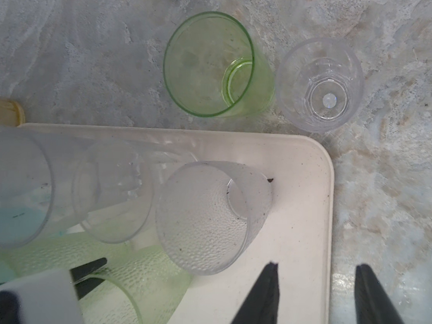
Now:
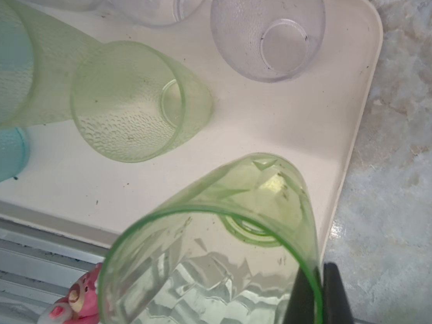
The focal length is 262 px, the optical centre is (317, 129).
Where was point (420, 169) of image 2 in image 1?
[410, 288]
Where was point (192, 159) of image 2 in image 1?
[190, 316]
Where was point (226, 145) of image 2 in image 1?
[215, 297]
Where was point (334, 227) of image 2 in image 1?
out of view
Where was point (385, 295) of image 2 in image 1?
out of view
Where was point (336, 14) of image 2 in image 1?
[288, 153]
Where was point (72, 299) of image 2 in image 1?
out of view
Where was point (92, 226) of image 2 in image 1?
out of view
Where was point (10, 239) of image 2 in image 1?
out of view
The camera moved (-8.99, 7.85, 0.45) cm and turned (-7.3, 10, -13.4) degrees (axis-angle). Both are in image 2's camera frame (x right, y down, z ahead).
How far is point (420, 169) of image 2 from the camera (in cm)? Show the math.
Match in image 1: (410, 288)
Lens distortion: small, but non-square pixels can throw off triangulation
Depth ≈ 25.7 cm
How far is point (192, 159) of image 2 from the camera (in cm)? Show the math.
Match in image 1: (190, 316)
Lens distortion: small, but non-square pixels can throw off triangulation
Depth ≈ 25.1 cm
